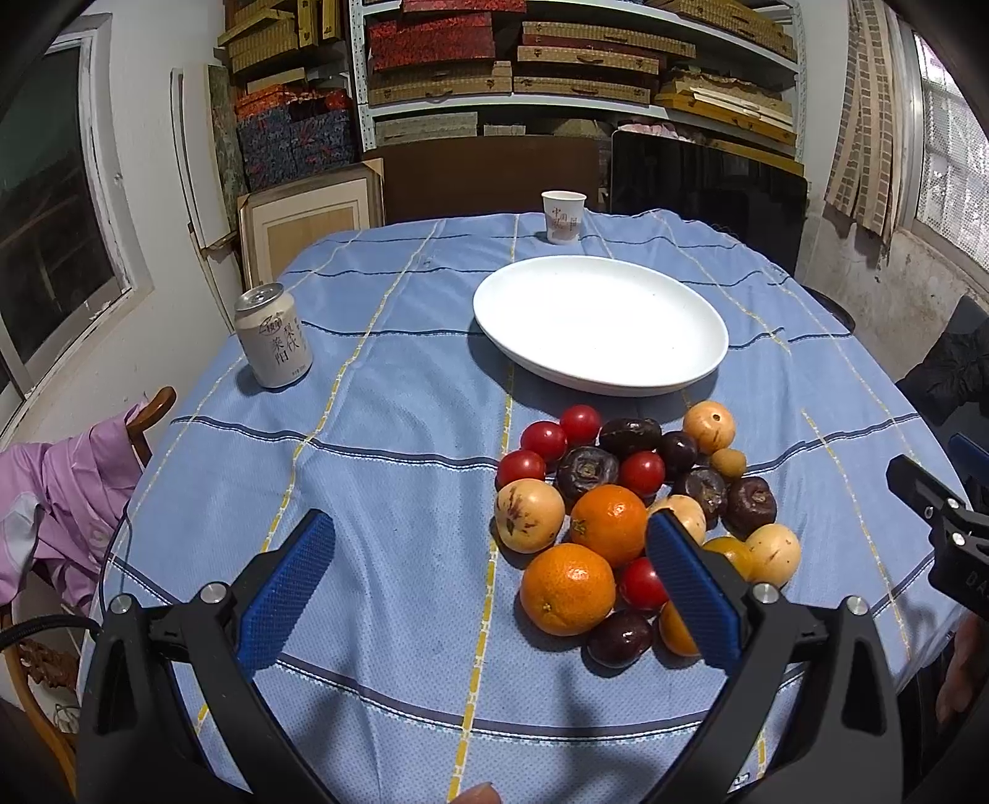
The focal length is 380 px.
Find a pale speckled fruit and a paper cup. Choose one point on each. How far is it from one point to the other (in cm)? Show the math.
Pale speckled fruit: at (530, 512), depth ≈ 19.2 cm
Paper cup: at (561, 205), depth ≈ 53.1 cm
Gap in the image plane ≈ 38.5 cm
Depth gap = 53.1 − 19.2 = 33.9 cm
Straight-line distance = √(gap in the image plane² + depth gap²) = √(38.5² + 33.9²) = 51.3 cm
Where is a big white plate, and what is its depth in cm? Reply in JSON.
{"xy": [595, 325], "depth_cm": 37.9}
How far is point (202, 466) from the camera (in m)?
0.257
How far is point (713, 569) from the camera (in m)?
0.072
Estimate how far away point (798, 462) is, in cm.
22.8
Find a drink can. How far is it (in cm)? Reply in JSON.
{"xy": [266, 322], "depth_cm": 28.8}
